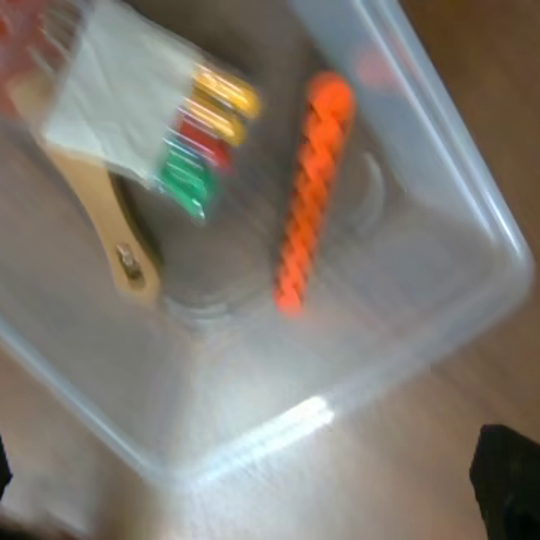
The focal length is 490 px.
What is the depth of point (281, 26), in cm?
24.2
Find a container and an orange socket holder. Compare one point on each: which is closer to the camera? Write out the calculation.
Container: at (203, 380), depth ≈ 32.4 cm
Orange socket holder: at (330, 90), depth ≈ 23.4 cm
Depths: 23.4 < 32.4
Closer to the camera: orange socket holder
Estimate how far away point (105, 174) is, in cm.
25.1
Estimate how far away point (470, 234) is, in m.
0.282
